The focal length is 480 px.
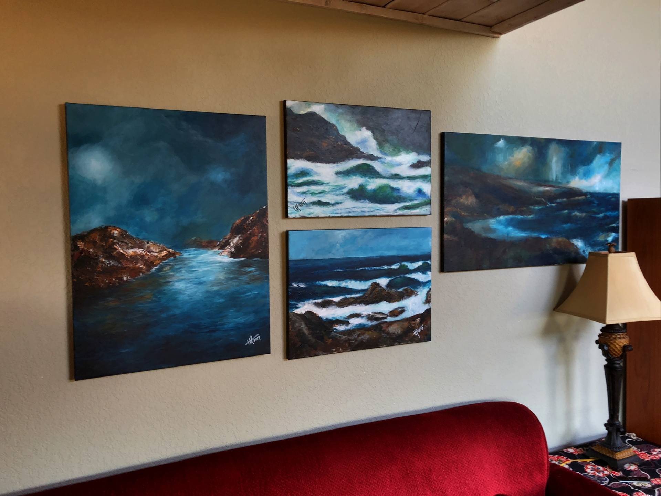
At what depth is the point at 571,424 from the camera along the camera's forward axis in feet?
7.45

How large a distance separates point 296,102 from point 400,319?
34.9 inches

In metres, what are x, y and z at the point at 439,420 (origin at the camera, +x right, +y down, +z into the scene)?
(0.40, 0.64, 1.78)

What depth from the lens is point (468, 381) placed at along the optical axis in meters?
2.03

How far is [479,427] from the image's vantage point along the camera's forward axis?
1781 millimetres

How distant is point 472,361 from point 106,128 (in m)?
1.63

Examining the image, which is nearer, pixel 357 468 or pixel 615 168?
pixel 357 468

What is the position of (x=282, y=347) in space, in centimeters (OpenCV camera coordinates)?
(-17, 35, 169)

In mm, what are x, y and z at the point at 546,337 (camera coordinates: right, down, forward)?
(987, 411, 2203)

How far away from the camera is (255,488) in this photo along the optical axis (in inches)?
56.2

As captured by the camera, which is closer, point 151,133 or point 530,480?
point 151,133

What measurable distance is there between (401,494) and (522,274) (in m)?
1.07

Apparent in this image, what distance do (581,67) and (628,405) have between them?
5.37ft

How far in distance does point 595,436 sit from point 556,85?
1.68 m

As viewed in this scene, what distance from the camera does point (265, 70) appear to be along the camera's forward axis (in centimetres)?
162

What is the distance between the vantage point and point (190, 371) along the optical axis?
1.56 meters

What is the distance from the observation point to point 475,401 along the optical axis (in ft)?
6.72

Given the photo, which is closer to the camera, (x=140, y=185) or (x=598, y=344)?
(x=140, y=185)

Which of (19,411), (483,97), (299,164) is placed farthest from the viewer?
(483,97)

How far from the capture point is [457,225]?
195 cm

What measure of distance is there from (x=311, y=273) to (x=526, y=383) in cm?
117

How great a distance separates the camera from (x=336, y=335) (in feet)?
5.74

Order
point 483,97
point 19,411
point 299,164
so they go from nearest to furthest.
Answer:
point 19,411, point 299,164, point 483,97
